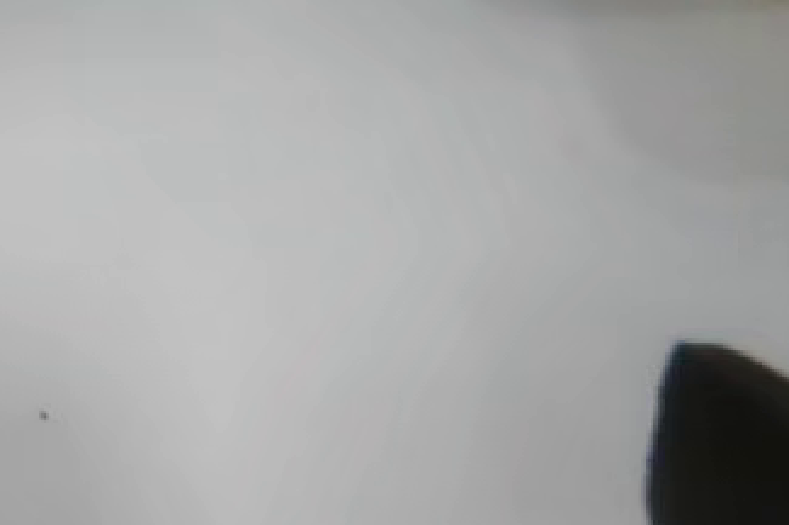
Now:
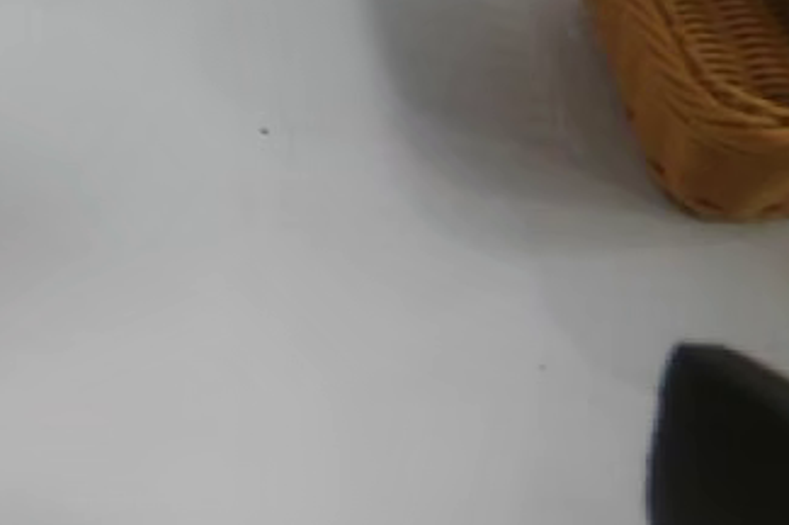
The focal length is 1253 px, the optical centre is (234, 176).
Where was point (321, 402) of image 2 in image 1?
[332, 186]
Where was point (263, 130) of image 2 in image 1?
out of view
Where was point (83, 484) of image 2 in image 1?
[73, 275]
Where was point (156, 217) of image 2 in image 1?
out of view
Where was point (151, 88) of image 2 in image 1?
out of view
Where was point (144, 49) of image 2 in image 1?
out of view
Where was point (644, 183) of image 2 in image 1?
out of view
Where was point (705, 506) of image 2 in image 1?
on the gripper
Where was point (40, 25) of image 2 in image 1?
out of view
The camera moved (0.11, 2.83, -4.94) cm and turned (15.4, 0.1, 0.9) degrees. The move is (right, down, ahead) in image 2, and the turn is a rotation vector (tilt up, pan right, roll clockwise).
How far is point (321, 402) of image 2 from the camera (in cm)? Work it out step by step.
Match in image 1: (332, 186)
Lens distortion: small
Corrected for the turn = (332, 186) rotated by (-15.4, -0.1, -0.9) degrees = (336, 530)
Shift in y = 530 − 402 = 128 px
Pixels from centre = 530 − 176 = 354 px
Depth = (focal length × move down − pixels from centre × move ahead) / shift = (1253 × 2.83 − 354 × (-4.94)) / 128 = (3545.99 − (-1748.76)) / 128 = 5294.75 / 128 = 41.4 cm
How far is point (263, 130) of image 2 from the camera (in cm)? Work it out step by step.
Match in image 1: out of view, so can't triangulate
Depth by eye ≈ 48.1 cm
